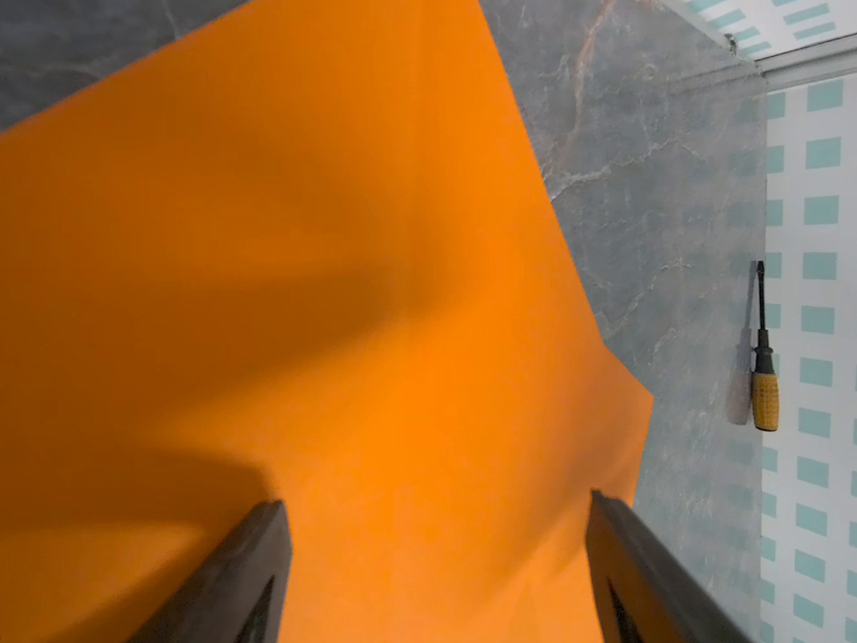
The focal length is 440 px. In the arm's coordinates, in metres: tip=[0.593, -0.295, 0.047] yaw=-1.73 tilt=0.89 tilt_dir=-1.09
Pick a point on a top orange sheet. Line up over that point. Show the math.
Top orange sheet: at (232, 291)
Going straight down, the gripper lands at: (361, 491)
Error right in the picture: about -0.034 m
Error up in the picture: about 0.049 m
Picture right, in the arm's axes = (cos(yaw), sin(yaw)) = (cos(-1.73), sin(-1.73)) = (-0.159, -0.987)
Picture up, in the arm's axes = (-sin(yaw), cos(yaw)) = (0.987, -0.159)
Move = error right * picture right + error up * picture up = -0.034 * (-0.159, -0.987) + 0.049 * (0.987, -0.159) = (0.054, 0.026) m
Target = tip + move = (0.593, -0.295) + (0.054, 0.026) = (0.647, -0.269) m
Distance to move = sqrt(0.054^2 + 0.026^2) = 0.060 m
Already lined up (within 0.02 m)? 0.060 >= 0.02, so no
